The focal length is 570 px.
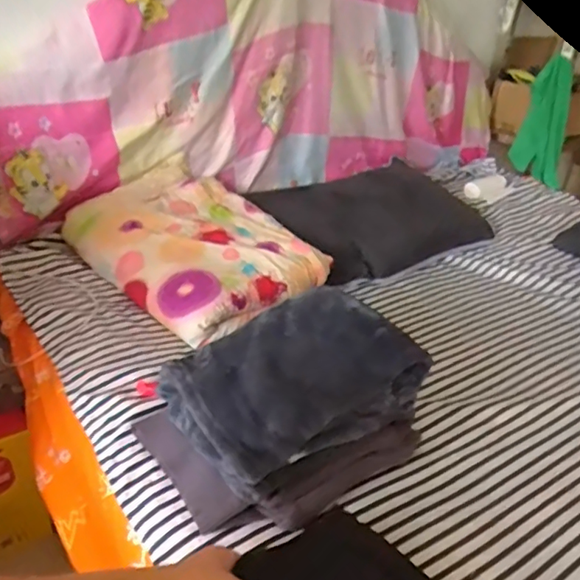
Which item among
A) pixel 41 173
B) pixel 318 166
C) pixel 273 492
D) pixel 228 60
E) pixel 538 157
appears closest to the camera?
pixel 273 492

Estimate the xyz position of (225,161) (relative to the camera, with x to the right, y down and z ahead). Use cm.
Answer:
(-15.7, -31.3, 138.6)

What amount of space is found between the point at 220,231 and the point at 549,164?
115.9 centimetres

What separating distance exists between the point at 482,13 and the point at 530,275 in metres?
0.868

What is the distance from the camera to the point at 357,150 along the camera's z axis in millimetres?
1594

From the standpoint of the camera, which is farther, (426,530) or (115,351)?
(115,351)

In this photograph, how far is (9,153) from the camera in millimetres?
1113

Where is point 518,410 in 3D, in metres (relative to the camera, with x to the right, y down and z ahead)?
(0.388, 0.205, 0.956)

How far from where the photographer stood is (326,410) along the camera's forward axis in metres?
0.688

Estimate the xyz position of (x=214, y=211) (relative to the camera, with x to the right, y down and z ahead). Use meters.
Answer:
(-0.170, -0.176, 1.265)

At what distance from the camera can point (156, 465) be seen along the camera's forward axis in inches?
29.79

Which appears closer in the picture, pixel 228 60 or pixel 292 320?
pixel 292 320

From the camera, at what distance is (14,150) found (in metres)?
1.113

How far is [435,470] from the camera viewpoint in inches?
32.35

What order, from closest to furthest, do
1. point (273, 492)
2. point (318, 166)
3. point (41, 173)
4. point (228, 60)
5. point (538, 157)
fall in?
point (273, 492) → point (41, 173) → point (228, 60) → point (318, 166) → point (538, 157)

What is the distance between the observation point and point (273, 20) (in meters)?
1.286

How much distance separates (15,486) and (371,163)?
120.7cm

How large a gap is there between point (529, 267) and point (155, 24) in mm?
996

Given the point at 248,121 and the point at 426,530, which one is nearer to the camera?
the point at 426,530

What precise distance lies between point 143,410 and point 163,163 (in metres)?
0.662

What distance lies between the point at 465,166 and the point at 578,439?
110.3 centimetres

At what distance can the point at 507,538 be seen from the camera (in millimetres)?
719

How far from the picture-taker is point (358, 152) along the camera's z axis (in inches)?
62.82
